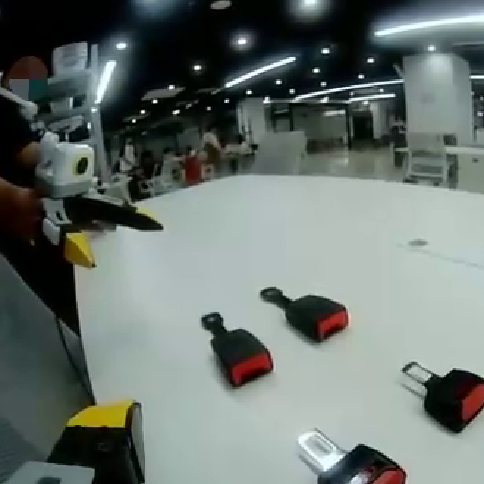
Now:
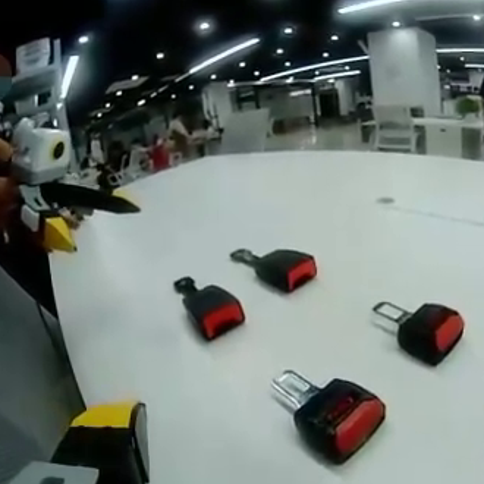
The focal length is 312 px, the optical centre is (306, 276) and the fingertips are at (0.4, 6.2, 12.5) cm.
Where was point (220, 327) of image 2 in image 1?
[248, 375]
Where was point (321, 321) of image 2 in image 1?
[350, 377]
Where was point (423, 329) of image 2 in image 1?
[450, 398]
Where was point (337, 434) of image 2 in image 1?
out of view
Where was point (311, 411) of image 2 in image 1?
[335, 476]
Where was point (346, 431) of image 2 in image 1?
out of view
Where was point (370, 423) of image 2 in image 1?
out of view
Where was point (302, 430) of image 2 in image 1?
out of view
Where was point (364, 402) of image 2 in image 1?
[386, 472]
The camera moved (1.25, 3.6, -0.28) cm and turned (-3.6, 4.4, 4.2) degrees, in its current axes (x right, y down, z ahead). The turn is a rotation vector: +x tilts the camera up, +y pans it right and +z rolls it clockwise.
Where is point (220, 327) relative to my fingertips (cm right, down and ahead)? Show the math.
Same point in image 1: (248, 375)
Lens distortion: too large to triangulate
Depth ≈ 31.6 cm
Right of the camera ≈ -9.0 cm
Down from the camera ≈ 5.4 cm
From the fingertips = (right, down, depth) − fingertips = (-9.0, 5.4, 31.6) − (0.4, 6.2, 12.5) = (-9.4, -0.8, 19.1) cm
Between the fingers? no
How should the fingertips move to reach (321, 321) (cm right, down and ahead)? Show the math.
Same point in image 1: (350, 377)
Lens distortion: too large to triangulate
Depth ≈ 32.8 cm
Right of the camera ≈ 1.7 cm
Down from the camera ≈ 4.9 cm
From the fingertips = (right, down, depth) − fingertips = (1.7, 4.9, 32.8) − (0.4, 6.2, 12.5) = (1.3, -1.3, 20.3) cm
Between the fingers? no
